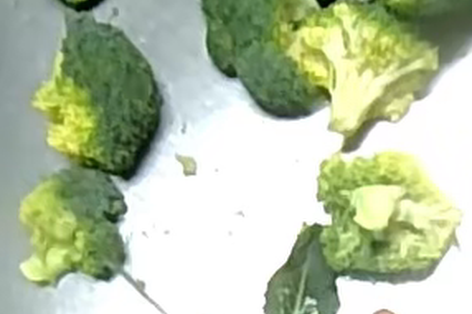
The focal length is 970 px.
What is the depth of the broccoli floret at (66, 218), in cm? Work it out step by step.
Opposite edges: (59, 170), (58, 281)
Real span ≈ 5.4 cm
Apparent span = √((59 - 58)² + (281 - 170)²) = 111 px
Depth = focal length × real span / apparent span = 970 × 5.4 / 111 = 47.2 cm
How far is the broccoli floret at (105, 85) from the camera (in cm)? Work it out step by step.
Opposite edges: (122, 30), (67, 158)
Real span ≈ 6.6 cm
Apparent span = √((122 - 67)² + (158 - 30)²) = 139 px
Depth = focal length × real span / apparent span = 970 × 6.6 / 139 = 46.1 cm
